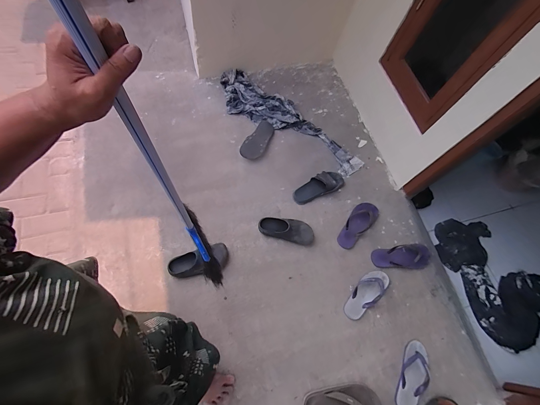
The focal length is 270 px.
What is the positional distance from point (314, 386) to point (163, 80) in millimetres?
1609

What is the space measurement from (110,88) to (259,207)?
1002 mm

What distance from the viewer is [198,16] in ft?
4.12

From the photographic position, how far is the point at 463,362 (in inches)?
40.74

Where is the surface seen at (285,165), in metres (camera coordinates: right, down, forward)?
(0.080, -0.188, 1.338)

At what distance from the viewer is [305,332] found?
105.2cm

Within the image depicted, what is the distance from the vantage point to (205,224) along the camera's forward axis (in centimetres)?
117.9

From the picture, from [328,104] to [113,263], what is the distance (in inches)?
52.28

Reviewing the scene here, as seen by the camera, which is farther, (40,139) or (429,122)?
(429,122)

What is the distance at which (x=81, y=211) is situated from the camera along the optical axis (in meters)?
1.14

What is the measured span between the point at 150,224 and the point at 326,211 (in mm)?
799

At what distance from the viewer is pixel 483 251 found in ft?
4.44

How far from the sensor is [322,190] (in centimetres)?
125.1

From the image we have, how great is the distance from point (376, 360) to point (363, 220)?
566 millimetres

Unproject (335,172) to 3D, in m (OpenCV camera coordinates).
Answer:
(0.327, -0.151, 1.329)

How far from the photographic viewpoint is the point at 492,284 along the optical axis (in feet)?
4.21

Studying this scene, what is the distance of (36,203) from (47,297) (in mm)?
1328

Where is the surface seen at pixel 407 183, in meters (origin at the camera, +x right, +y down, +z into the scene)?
(0.648, -0.089, 1.249)

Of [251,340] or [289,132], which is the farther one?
[289,132]

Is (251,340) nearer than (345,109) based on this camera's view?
Yes

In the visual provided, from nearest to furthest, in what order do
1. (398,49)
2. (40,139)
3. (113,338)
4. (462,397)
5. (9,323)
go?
(9,323), (113,338), (40,139), (462,397), (398,49)

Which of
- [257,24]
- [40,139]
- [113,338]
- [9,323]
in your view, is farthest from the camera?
[257,24]

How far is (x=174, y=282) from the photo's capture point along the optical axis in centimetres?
109.5
